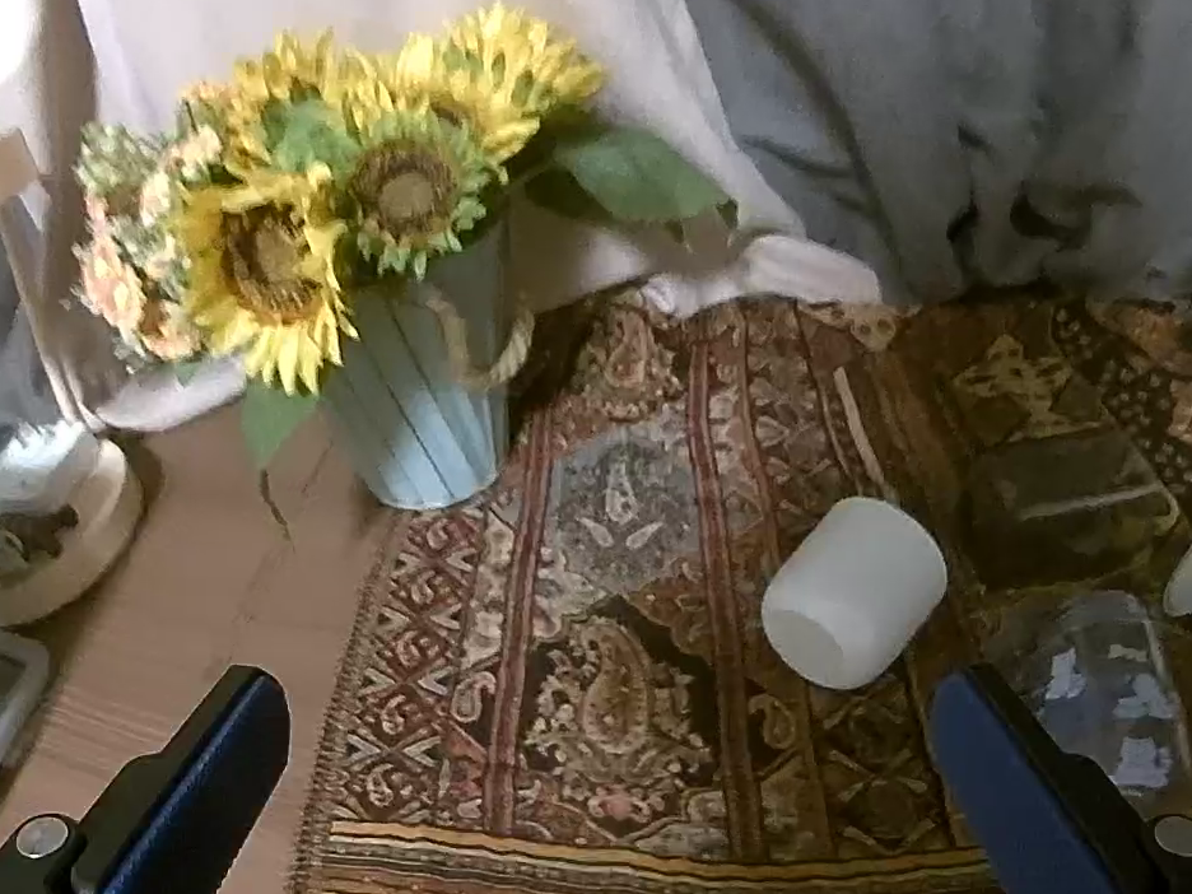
Question: Keeping the sunflower pot at (424, 437) where it is, which way must the white cup be moved to reach it, right or left?
Answer: Left.

Question: Considering only width, is the white cup narrow enough to pass between fingers opened to 4in? Answer yes or no.
Answer: Yes.

Question: in the photo, does the sunflower pot at (424, 437) have to go down or up to get to the white cup?
Answer: Down.

